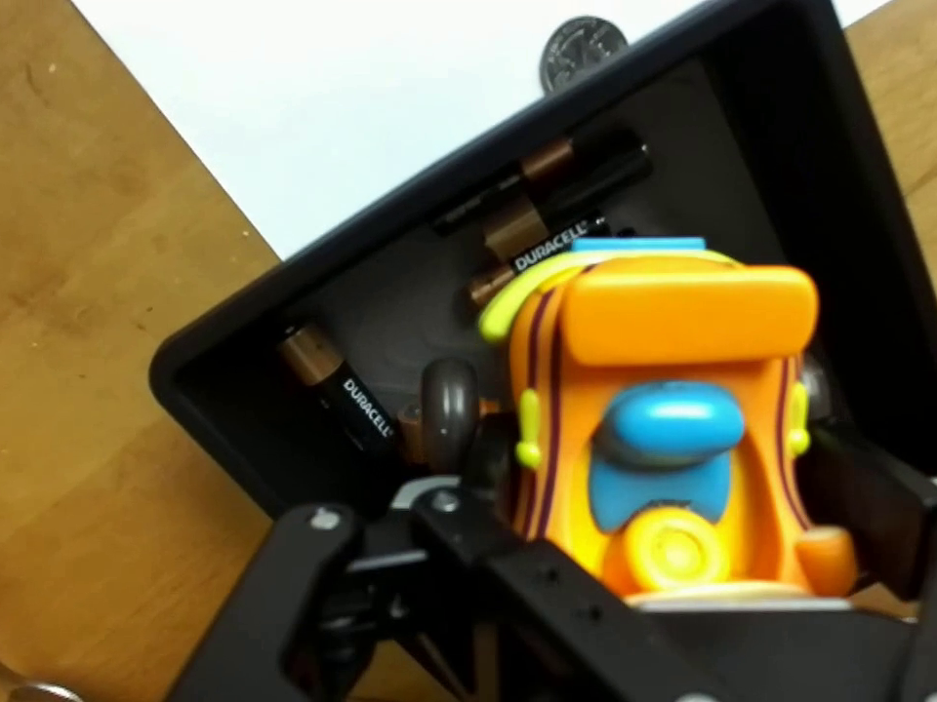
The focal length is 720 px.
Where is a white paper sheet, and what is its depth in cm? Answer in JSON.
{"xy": [310, 97], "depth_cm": 18.5}
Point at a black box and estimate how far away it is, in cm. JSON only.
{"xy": [838, 215], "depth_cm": 18.3}
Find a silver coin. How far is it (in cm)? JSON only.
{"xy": [581, 51], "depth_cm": 18.6}
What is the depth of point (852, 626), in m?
0.093
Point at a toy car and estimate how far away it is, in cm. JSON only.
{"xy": [673, 424], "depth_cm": 13.5}
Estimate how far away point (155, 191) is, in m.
0.192
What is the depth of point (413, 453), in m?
0.218
